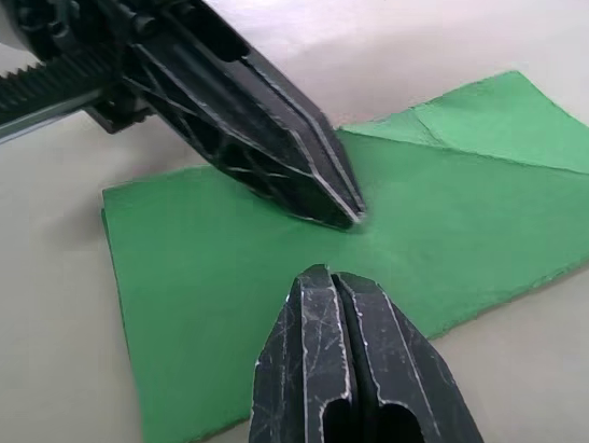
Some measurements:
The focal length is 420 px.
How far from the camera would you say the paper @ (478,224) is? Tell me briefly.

Roughly 115 millimeters.

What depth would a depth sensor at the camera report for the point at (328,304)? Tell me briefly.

74 millimeters from the camera.

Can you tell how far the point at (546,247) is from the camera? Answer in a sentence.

The point at (546,247) sits about 111 millimeters away.

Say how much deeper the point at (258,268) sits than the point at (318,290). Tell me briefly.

36 millimeters behind.

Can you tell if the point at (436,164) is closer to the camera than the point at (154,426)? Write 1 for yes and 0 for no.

0

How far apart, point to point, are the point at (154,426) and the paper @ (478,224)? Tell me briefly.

Approximately 96 millimeters.

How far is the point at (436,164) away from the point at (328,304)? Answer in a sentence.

That's roughly 79 millimeters.

